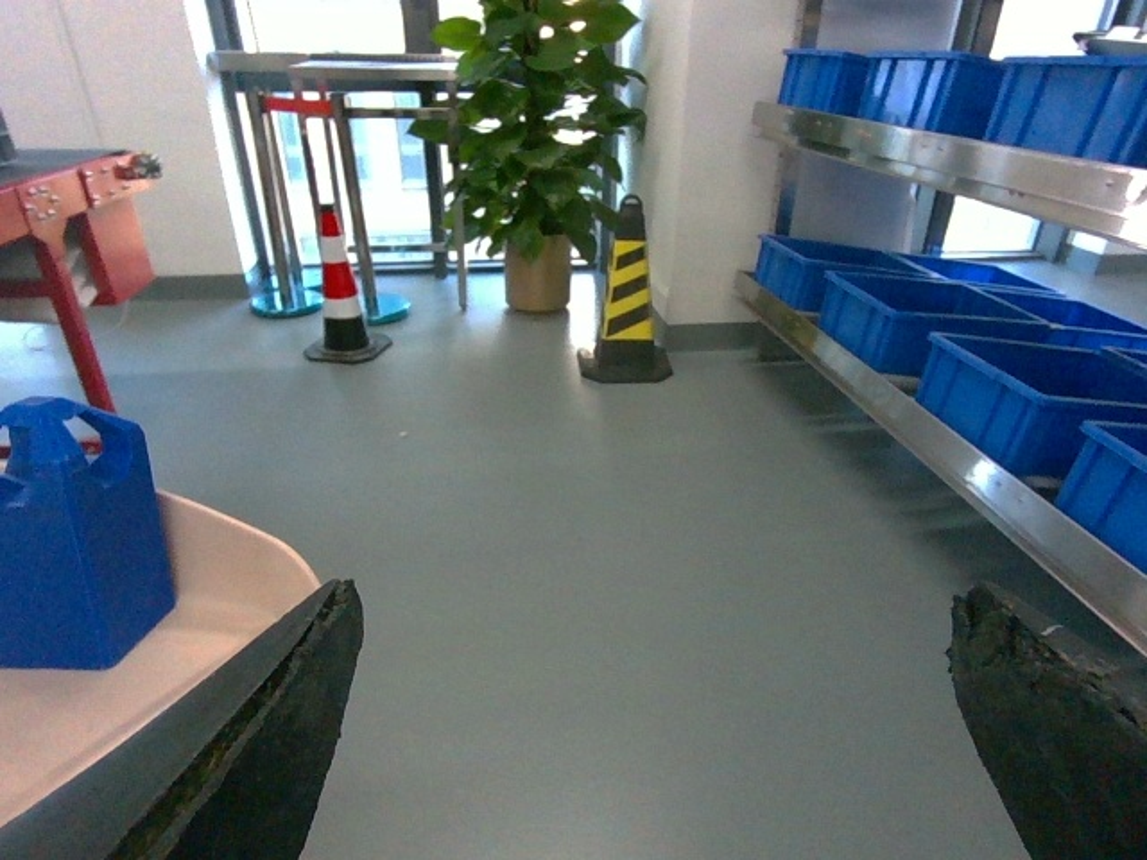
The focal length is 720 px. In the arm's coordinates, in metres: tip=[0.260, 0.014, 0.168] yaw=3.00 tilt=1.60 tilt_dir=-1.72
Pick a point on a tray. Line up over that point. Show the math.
Tray: pixel (160, 665)
Spot straight below the gripper: below the image
Gap right in the image ≈ -0.161 m
Gap up in the image ≈ 0.104 m
Image right, in the arm's axes = (cos(yaw), sin(yaw)) = (cos(3.00), sin(3.00)) = (-0.990, 0.141)
Image up, in the arm's axes = (-sin(yaw), cos(yaw)) = (-0.141, -0.990)
Move = gap right * image right + gap up * image up = -0.161 * (-0.990, 0.141) + 0.104 * (-0.141, -0.990) = (0.145, -0.126) m
Goal = tip + move = (0.260, 0.014) + (0.145, -0.126) = (0.405, -0.112) m
Length of the move = sqrt(0.145^2 + (-0.126)^2) = 0.192 m
Already lined up (within 0.02 m)? 0.192 >= 0.02, so no
